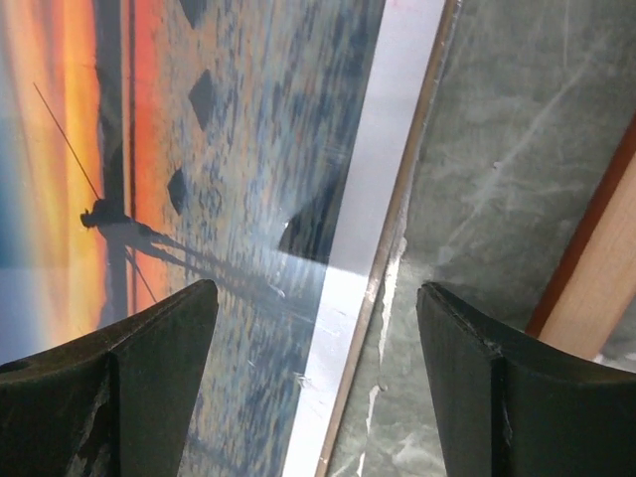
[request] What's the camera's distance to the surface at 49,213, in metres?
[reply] ~0.224 m
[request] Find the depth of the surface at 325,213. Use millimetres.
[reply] ~154 mm
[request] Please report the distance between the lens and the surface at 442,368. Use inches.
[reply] ~4.5 in
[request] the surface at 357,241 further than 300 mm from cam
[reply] no
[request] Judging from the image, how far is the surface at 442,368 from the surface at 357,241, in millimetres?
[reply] ~54 mm
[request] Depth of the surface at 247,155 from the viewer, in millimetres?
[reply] ~159 mm
